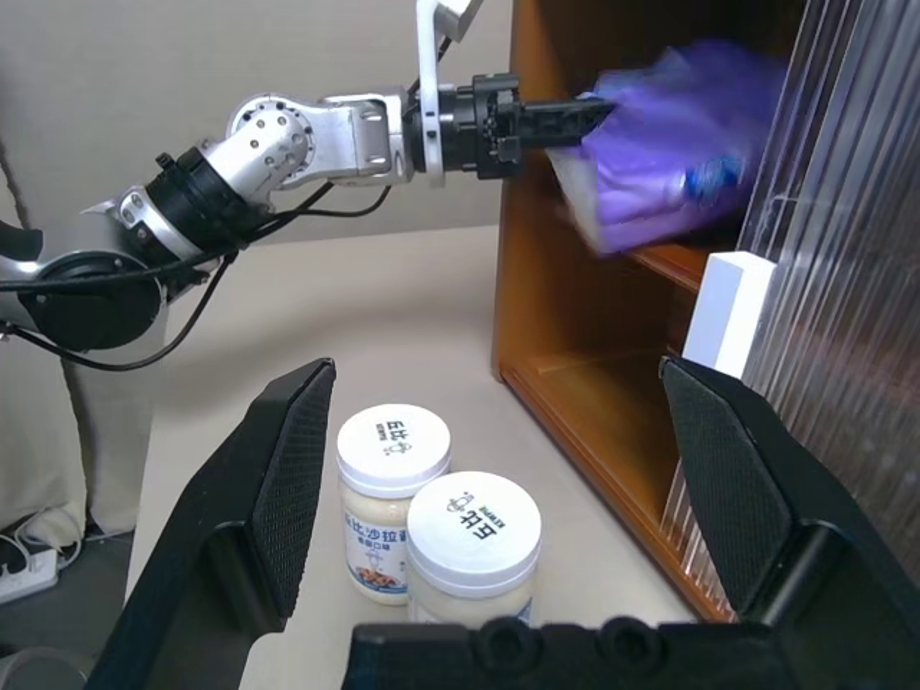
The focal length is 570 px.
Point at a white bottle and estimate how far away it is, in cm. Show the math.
Location: (394, 446)
Edge pixels: (394, 404), (394, 604)
Apparent size = 604 - 404 = 200 px
Actual size ≈ 10.0 cm
Distance = focal length * actual size / apparent size = 570 * 10.0 / 200 = 28.5 cm
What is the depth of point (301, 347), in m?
0.511
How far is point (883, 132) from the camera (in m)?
0.177
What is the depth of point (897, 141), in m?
0.174
